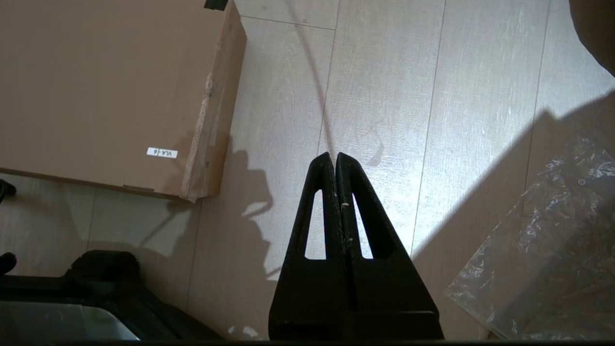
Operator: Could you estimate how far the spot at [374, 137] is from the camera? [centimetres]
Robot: I'd say 59.6 cm.
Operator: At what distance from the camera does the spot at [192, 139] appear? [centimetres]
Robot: Looks like 42.4 cm.
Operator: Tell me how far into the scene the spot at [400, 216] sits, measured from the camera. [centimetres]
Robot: Close to 59.1 cm.
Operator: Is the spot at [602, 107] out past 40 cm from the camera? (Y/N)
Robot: Y
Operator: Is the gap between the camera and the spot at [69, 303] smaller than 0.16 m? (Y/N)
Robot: N
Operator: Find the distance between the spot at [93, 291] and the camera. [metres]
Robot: Maybe 0.362 m.
